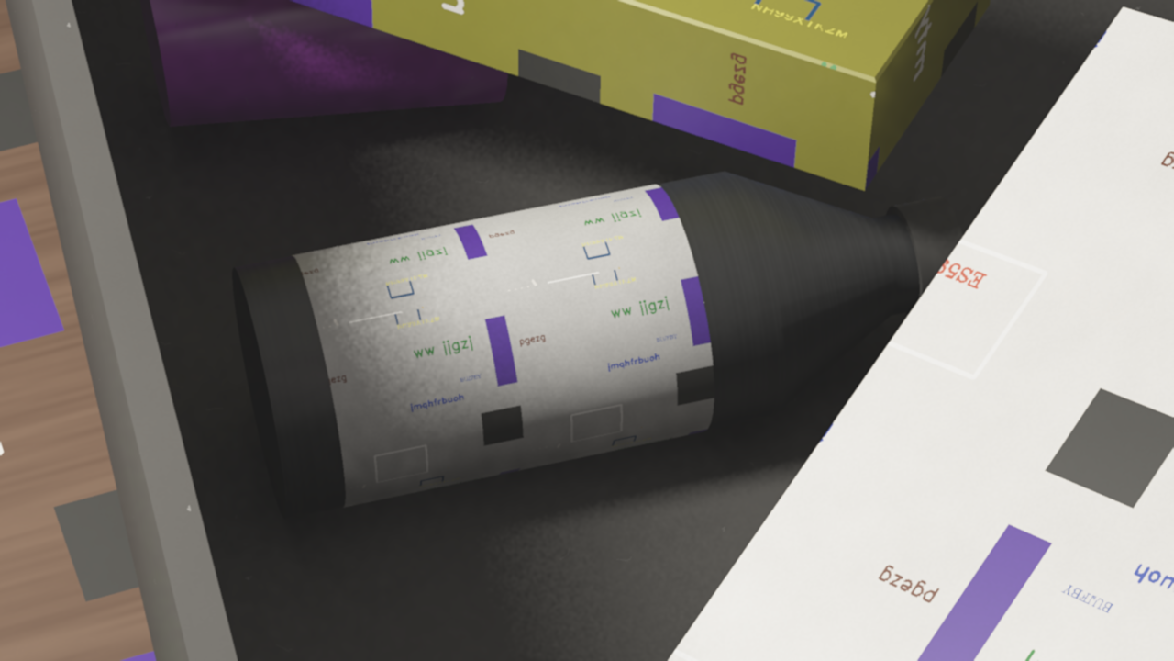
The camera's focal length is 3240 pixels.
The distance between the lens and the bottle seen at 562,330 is 79.7 centimeters.
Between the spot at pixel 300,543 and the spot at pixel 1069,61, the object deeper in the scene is the spot at pixel 1069,61.
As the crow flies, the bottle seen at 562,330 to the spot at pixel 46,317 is 17.0 centimeters.
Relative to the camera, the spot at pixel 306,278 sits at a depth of 79.9 centimeters.
